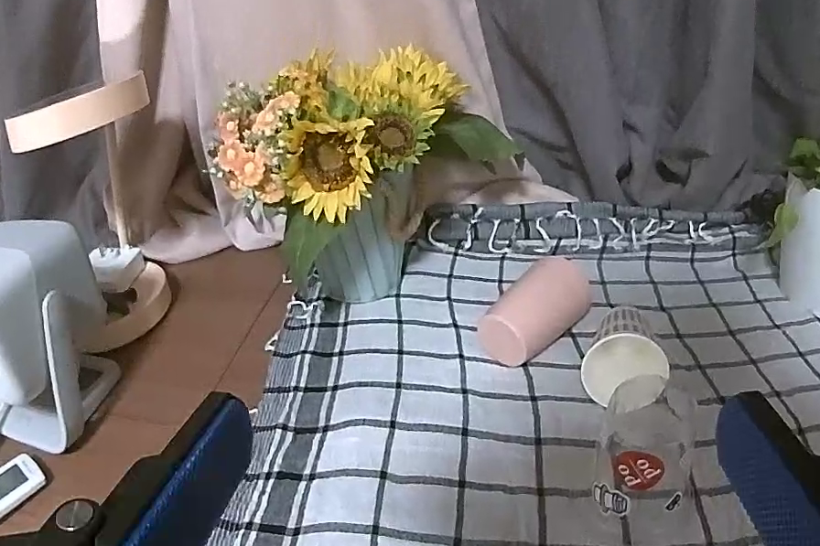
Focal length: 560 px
**Question:** If something were placed exactly halfway between the pink cup at 548,295 and the remote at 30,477, would it appear to the right of the pink cup at 548,295? Return JSON.
**Answer:** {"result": "no"}

**Question:** Moving a pointer rightward across the image, is the white paper cup at 625,349 reached after the remote? Return JSON.
**Answer:** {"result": "yes"}

**Question:** If the camera rolled a half turn around its lens axis, which side of the image would the pink cup at 548,295 be on, left or right? Return JSON.
**Answer:** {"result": "left"}

**Question:** Were the photo reflected across its vertical midline, where would the white paper cup at 625,349 end up, right or left? Return JSON.
**Answer:** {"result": "left"}

